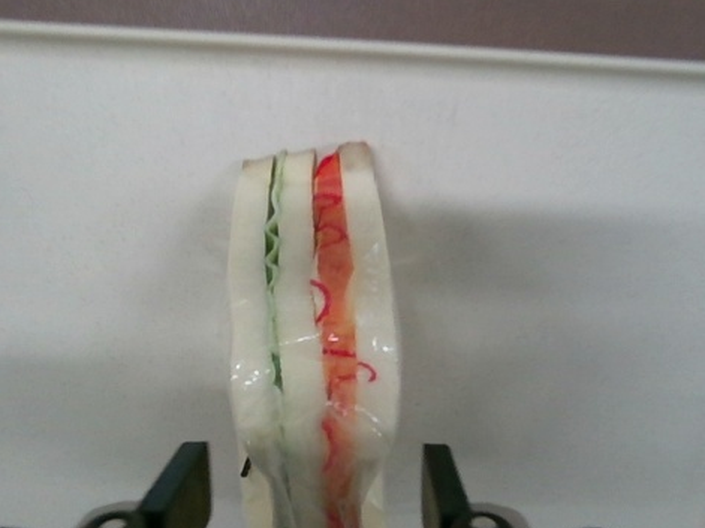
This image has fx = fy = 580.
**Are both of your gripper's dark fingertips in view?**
Yes, both are.

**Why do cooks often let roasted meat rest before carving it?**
Resting helps the meat hold on to its juices when it is cut.

**What's the range from the camera to the tray at (60, 213) (cm)?**
21.8 centimetres.

**The sandwich at (315, 365): less than 10 centimetres from camera? Yes or no?**
No.

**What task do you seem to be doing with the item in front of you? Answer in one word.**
Grasping

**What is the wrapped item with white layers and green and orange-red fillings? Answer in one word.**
Sandwich

